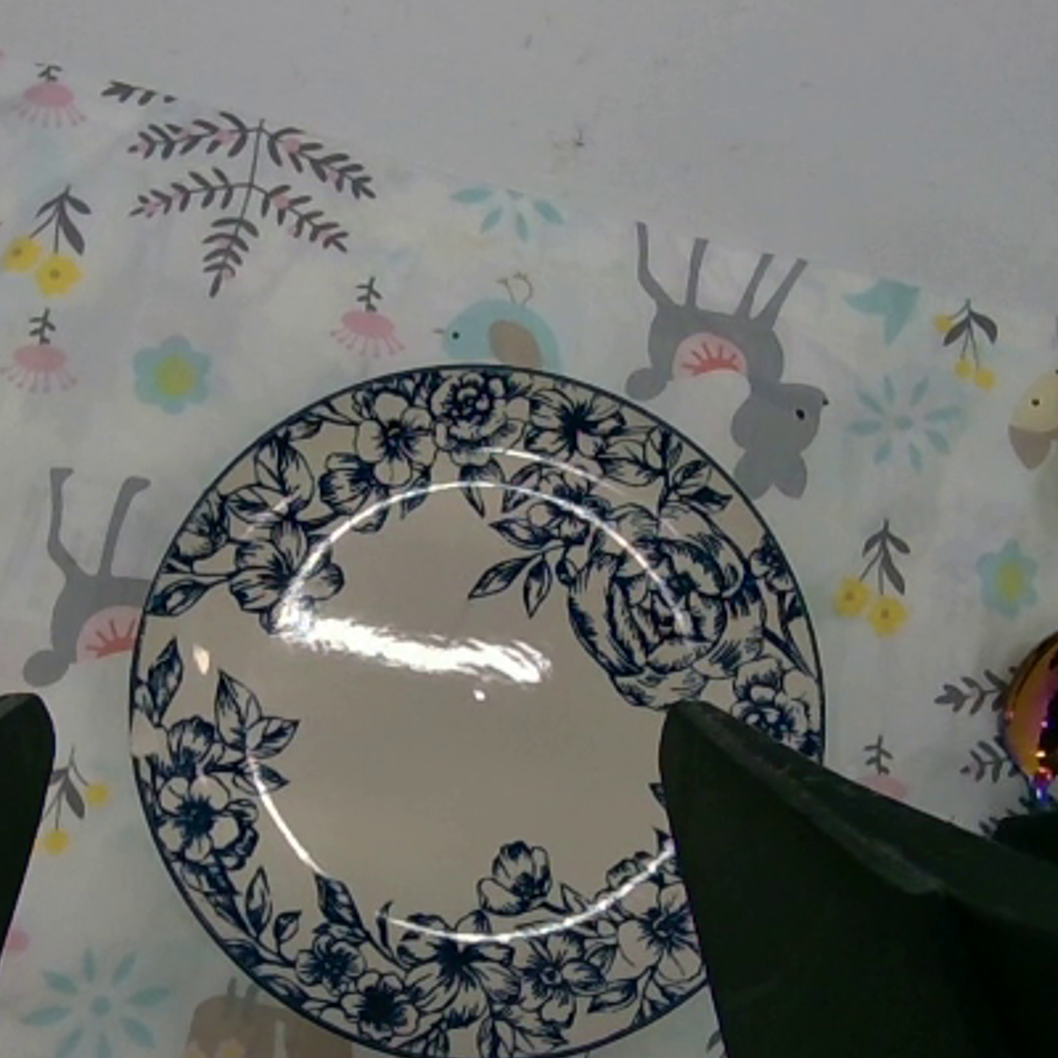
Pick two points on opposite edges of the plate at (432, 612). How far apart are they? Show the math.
Physical size ≈ 21.2 cm
Edge pixels: (312, 1016), (620, 401)
Size in the image = √((620 − 312)² + (1016 − 401)²) = 688 px
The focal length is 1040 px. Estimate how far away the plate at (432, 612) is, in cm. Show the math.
Distance from the camera = focal length × physical size ÷ size in the image = 1040 × 21.2 ÷ 688 = 32.0 cm
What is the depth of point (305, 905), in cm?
31.6
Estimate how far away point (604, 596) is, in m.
0.339
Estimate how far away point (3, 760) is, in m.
0.132
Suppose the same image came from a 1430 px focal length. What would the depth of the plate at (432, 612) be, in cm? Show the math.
Distance from the camera = focal length × physical size ÷ size in the image = 1430 × 21.2 ÷ 688 = 44.1 cm
